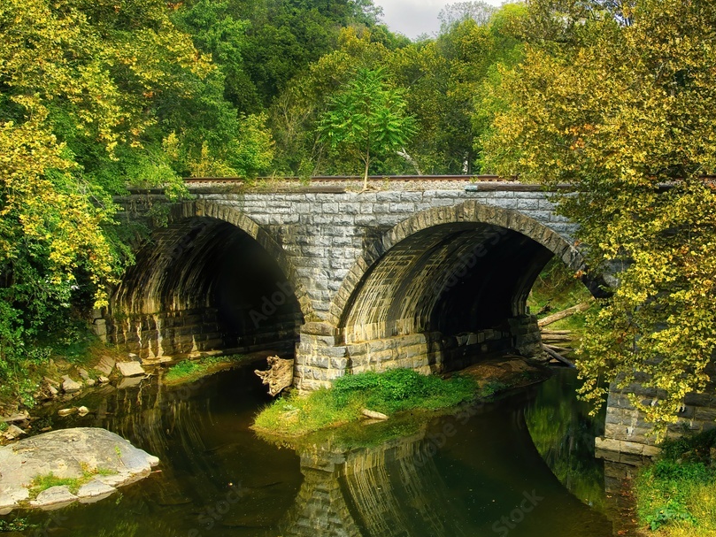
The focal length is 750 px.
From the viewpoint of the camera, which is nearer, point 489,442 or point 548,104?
point 548,104

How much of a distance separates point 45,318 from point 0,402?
3.16m

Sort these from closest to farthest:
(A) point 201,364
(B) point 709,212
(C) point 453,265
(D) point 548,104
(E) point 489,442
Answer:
(B) point 709,212
(D) point 548,104
(E) point 489,442
(C) point 453,265
(A) point 201,364

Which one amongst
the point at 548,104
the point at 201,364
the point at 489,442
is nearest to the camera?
the point at 548,104

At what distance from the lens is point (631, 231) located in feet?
45.2

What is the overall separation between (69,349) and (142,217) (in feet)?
17.8

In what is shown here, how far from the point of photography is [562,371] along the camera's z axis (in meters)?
29.5

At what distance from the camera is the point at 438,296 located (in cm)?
2570

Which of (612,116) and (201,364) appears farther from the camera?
(201,364)

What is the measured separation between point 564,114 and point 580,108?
63 centimetres

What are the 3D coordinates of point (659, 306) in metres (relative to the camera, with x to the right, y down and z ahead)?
(6.05, 0.76, 14.80)

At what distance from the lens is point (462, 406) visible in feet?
79.1

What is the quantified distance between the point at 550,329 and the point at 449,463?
1756 cm

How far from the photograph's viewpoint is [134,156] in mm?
23705

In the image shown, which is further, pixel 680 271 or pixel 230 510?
pixel 230 510

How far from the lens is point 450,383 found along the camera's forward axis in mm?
25102

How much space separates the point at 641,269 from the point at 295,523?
8.66m

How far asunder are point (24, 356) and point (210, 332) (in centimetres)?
1220

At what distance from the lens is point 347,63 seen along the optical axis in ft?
146

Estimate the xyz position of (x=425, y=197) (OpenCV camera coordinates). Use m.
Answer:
(1.87, -1.96, 20.70)

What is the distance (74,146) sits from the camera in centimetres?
2165

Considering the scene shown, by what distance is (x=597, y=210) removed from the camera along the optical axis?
15.3 metres

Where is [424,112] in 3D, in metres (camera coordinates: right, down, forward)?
(3.69, -8.65, 41.50)
